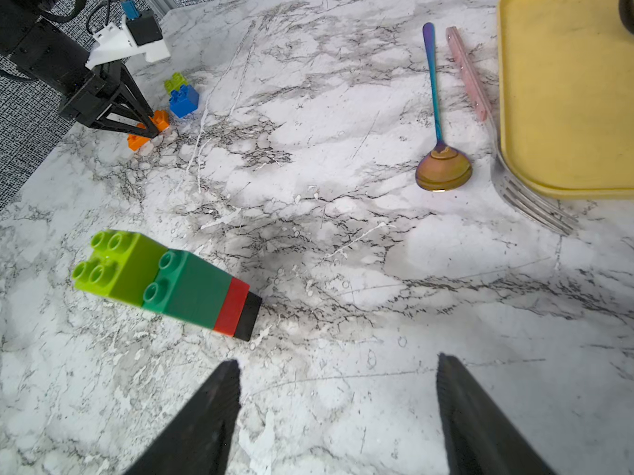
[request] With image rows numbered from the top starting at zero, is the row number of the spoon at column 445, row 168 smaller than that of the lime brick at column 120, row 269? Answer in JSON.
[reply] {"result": "yes"}
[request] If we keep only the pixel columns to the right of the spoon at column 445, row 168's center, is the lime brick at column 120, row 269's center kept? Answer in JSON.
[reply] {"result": "no"}
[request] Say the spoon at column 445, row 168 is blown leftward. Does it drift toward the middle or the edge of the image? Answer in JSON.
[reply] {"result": "the middle"}
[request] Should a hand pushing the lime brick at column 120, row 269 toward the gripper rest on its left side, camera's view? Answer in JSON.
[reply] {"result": "yes"}
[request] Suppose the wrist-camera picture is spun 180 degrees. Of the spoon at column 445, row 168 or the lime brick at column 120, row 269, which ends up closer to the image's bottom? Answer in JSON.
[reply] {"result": "the spoon"}
